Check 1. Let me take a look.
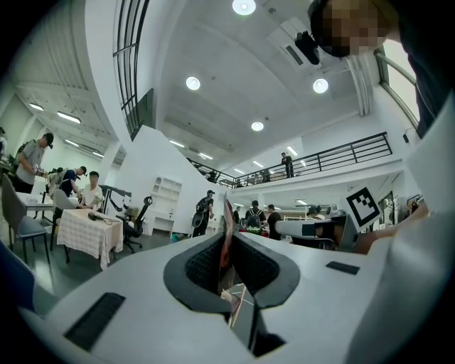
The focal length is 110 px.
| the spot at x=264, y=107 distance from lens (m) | 5.22 |
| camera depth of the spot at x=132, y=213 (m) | 2.88 |
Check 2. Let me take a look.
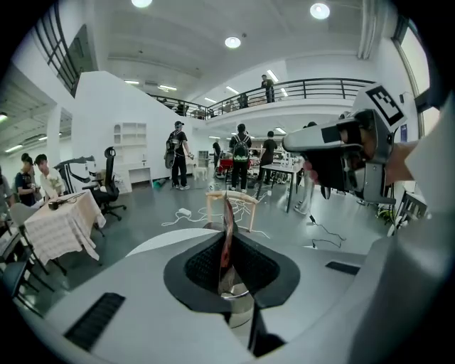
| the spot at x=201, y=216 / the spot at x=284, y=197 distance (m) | 2.54 |
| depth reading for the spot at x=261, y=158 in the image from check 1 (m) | 9.63 |
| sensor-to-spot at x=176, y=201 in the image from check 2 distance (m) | 2.64 |
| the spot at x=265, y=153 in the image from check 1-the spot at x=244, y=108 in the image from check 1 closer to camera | spot at x=244, y=108 in the image from check 1 |
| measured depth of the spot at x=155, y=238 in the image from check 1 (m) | 3.20 |
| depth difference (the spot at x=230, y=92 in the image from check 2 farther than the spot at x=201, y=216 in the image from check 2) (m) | 6.05 |
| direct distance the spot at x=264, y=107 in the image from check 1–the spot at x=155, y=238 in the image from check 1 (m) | 8.04 |
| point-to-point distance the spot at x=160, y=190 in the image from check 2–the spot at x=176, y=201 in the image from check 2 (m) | 1.17 |
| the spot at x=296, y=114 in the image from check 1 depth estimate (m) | 4.94 |
